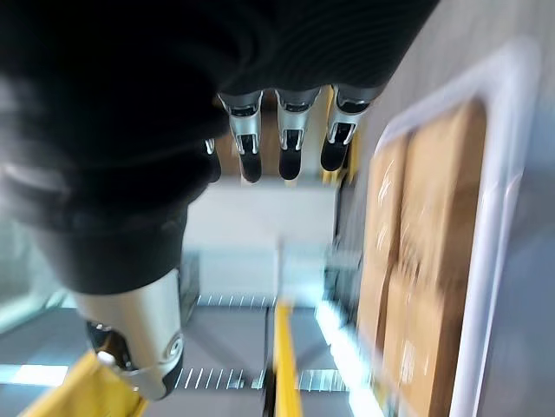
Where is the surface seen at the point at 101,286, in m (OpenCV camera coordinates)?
(-0.048, 0.019, 0.076)

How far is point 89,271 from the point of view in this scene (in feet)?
0.236

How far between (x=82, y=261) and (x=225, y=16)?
0.220 feet

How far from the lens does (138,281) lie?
0.077 metres

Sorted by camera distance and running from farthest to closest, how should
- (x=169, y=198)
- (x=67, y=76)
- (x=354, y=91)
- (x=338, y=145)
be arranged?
(x=338, y=145), (x=354, y=91), (x=169, y=198), (x=67, y=76)

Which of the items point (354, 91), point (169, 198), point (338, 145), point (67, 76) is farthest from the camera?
point (338, 145)

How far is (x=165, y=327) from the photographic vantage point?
9.4cm

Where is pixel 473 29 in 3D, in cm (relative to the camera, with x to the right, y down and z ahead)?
(69.6, -64.2, 86.8)

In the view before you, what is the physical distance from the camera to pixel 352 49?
6.7 centimetres

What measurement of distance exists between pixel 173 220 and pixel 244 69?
44 mm

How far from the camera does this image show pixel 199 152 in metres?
0.067

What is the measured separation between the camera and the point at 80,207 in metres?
0.059

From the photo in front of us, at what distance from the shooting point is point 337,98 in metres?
0.115

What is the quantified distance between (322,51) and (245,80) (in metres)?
0.021

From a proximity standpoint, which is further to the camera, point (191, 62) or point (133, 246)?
point (133, 246)

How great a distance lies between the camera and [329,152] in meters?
0.174

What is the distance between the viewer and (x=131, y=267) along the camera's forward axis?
0.242 ft

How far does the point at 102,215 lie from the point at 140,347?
57 millimetres

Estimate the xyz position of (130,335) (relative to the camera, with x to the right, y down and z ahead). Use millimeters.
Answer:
(-47, 39, 90)

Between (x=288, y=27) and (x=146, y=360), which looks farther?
(x=146, y=360)

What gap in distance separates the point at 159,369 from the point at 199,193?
0.074m

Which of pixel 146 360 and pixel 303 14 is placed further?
pixel 146 360

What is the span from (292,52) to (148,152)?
0.137 ft
